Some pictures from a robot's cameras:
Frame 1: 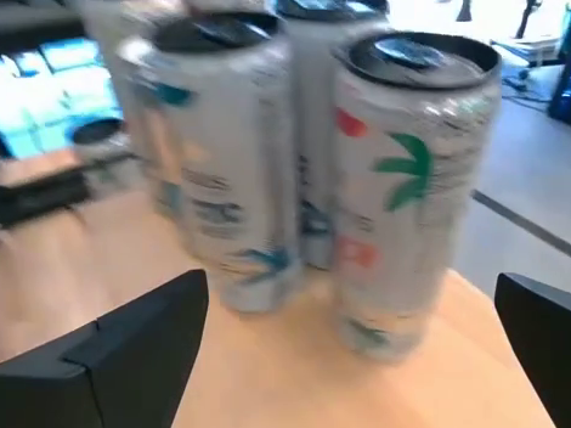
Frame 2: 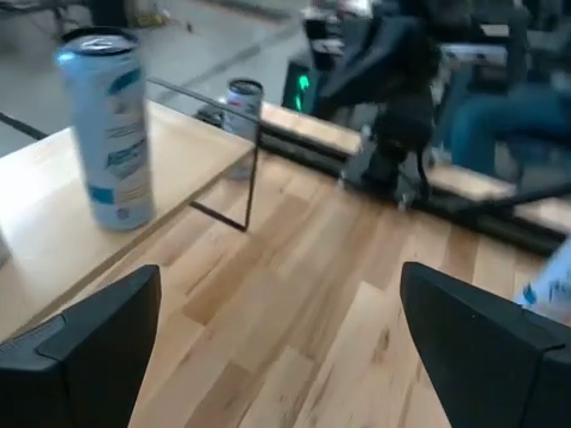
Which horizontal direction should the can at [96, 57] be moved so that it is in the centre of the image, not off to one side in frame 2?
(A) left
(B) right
(B) right
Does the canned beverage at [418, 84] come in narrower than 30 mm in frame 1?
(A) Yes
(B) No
(B) No
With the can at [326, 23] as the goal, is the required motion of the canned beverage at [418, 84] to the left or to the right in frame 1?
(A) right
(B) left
(B) left
